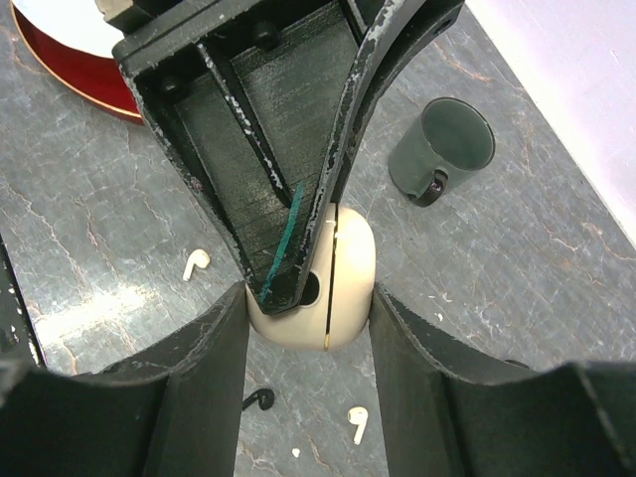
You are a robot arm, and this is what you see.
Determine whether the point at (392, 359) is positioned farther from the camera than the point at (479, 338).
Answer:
Nope.
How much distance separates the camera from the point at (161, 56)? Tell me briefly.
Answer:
9.9 cm.
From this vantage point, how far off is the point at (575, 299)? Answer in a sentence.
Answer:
The camera is 48.9 cm from the point at (575, 299).
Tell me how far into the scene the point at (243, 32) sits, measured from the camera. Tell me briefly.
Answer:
Depth: 10.1 cm.
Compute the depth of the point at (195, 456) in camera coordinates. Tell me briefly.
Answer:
About 7.5 cm from the camera.
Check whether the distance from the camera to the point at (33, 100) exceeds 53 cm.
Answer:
Nope.
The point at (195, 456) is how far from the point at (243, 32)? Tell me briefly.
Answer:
About 10.0 cm.
